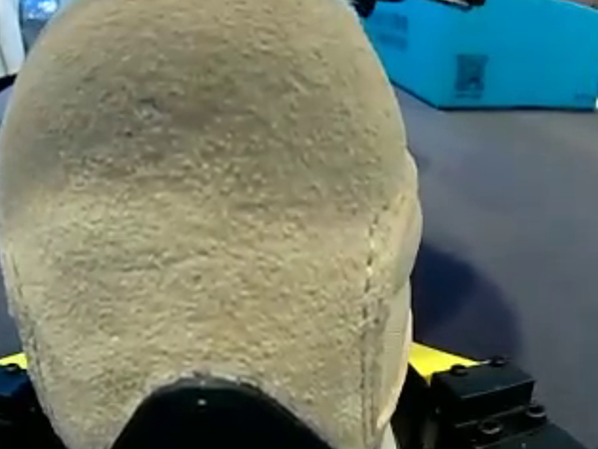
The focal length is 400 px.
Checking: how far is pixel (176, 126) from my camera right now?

5.1 centimetres

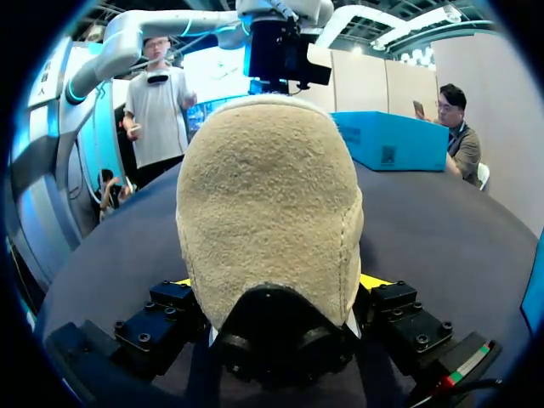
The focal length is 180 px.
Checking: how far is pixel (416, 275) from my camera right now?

11.9 centimetres

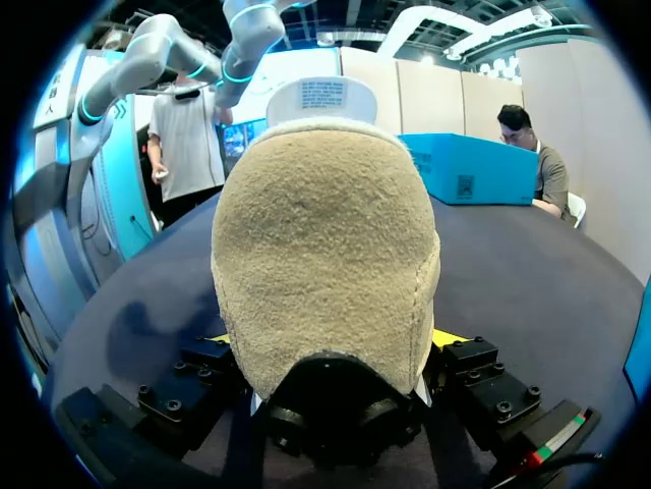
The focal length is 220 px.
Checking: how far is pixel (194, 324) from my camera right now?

14.6 centimetres

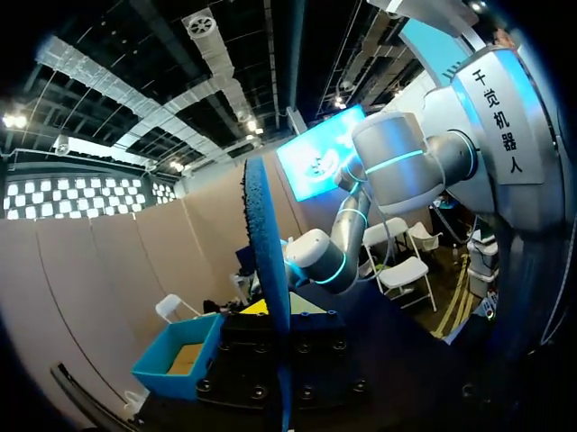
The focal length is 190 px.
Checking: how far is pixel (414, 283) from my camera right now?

152.3 centimetres

